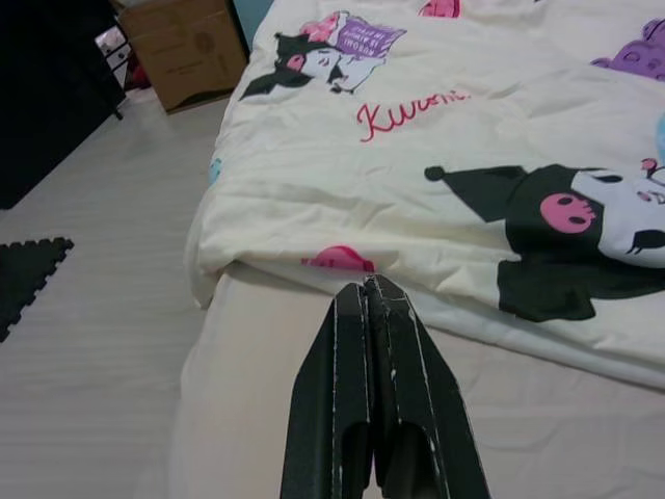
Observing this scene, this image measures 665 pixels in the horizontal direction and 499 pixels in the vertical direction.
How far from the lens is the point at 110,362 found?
861mm

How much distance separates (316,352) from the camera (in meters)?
0.080

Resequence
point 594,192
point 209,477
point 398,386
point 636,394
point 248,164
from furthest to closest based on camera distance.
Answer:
point 248,164 > point 594,192 > point 209,477 > point 636,394 > point 398,386

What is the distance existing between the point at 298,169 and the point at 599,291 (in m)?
0.276

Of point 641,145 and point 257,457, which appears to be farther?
point 641,145

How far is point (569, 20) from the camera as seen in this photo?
1.701 ft

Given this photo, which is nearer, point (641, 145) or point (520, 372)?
point (520, 372)

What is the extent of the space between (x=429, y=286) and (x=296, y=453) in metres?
0.267

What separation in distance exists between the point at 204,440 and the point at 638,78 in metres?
0.510

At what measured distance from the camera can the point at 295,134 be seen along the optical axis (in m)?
0.475

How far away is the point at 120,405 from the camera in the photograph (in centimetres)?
79.3

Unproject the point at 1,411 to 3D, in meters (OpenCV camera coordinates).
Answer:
(-0.669, 0.313, 0.841)

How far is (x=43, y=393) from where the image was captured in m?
0.847

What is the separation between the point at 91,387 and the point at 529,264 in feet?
2.790

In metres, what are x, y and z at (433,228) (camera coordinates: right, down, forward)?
(0.076, -0.019, 0.346)

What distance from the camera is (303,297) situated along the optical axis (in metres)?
0.372

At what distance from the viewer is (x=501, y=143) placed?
1.278 feet

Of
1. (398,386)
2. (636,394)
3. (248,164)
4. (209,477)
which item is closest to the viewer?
(398,386)

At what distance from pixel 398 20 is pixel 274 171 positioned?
1.114 feet

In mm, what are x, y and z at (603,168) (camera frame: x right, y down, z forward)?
(211, -67, 343)

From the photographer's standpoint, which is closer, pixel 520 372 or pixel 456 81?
pixel 520 372

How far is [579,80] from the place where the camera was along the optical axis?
438 millimetres

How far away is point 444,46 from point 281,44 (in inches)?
10.26
